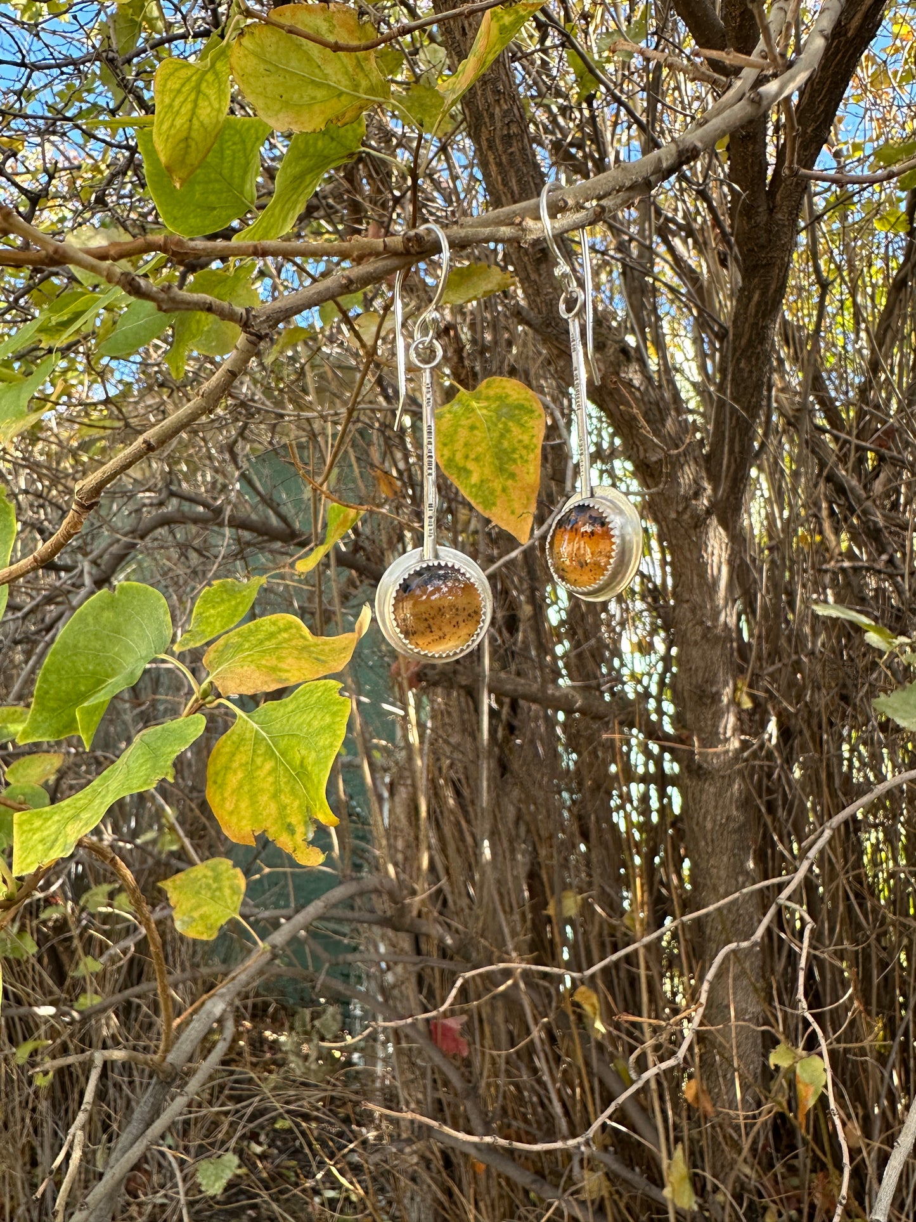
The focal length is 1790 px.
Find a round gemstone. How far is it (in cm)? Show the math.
Location: (437, 609)
Edges: (416, 569), (461, 648)
Span in pixels = √((461 − 416)² + (648 − 569)²) = 91 px
Physical span ≈ 1.4 cm
Depth = focal length × physical span ÷ span in pixels = 1790 × 1.4 ÷ 91 = 27.5 cm
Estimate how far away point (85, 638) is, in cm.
22.3
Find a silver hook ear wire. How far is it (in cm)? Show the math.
Location: (569, 278)
Edges: (548, 182), (599, 385)
Span in pixels = √((599 − 548)² + (385 − 182)²) = 209 px
Physical span ≈ 3.1 cm
Depth = focal length × physical span ÷ span in pixels = 1790 × 3.1 ÷ 209 = 26.6 cm
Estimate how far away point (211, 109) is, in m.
0.21
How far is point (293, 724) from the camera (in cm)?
21.3
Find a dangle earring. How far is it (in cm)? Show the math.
Location: (430, 573)
Edges: (423, 225), (433, 661)
Span in pixels = √((433 − 423)² + (661 − 225)²) = 436 px
Physical span ≈ 6.5 cm
Depth = focal length × physical span ÷ span in pixels = 1790 × 6.5 ÷ 436 = 26.7 cm
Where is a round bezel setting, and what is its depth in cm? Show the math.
Location: (416, 571)
Edges: (379, 623), (485, 577)
Span in pixels = √((485 − 379)² + (623 − 577)²) = 116 px
Physical span ≈ 1.7 cm
Depth = focal length × physical span ÷ span in pixels = 1790 × 1.7 ÷ 116 = 26.2 cm
